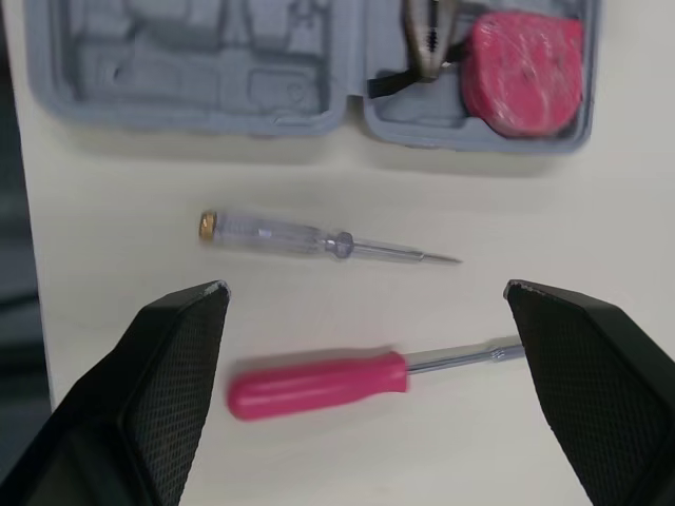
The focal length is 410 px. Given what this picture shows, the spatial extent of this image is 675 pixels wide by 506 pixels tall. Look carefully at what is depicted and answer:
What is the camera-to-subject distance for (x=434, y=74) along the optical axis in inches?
7.27

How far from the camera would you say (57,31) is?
150 mm

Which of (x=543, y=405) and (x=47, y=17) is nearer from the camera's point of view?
(x=543, y=405)

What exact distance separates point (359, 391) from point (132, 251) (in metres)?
0.12

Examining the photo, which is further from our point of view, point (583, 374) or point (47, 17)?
point (47, 17)

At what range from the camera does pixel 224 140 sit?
0.18 metres

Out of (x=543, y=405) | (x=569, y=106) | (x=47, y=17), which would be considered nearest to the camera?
(x=543, y=405)

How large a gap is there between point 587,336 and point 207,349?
7.3cm

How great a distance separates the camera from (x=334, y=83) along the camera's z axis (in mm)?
170

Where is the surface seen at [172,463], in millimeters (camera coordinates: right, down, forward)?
(-27, 34, 67)

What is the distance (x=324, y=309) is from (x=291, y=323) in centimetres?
1.7

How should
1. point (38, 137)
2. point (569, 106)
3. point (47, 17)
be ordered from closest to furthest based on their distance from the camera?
point (47, 17) < point (38, 137) < point (569, 106)

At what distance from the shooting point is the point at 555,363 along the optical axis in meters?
0.08

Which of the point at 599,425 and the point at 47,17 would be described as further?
the point at 47,17

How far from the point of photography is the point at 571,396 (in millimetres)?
76

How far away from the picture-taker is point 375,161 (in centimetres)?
20.0

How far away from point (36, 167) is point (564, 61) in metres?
0.24

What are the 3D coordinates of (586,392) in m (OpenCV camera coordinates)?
(0.043, 0.024, 0.071)

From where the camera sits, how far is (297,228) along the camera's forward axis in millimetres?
195

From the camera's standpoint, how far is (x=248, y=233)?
0.624 feet

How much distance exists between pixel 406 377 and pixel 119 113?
0.17 m

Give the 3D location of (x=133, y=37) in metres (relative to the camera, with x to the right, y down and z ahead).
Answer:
(-0.082, -0.087, 0.163)
